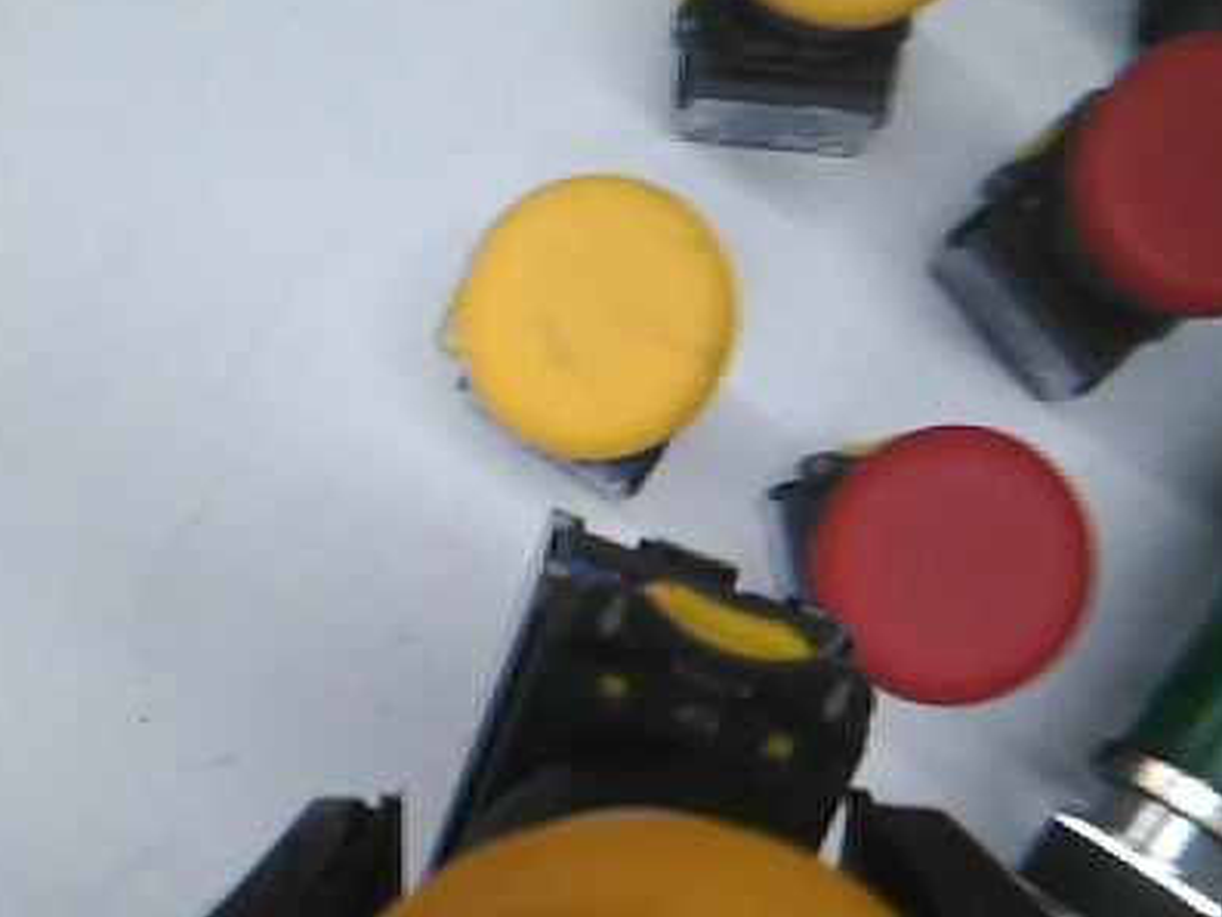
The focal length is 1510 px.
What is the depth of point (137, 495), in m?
0.273
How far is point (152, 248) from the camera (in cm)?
27.5
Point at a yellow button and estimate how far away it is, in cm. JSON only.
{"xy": [597, 301], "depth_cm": 20.4}
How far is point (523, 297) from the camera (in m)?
0.203
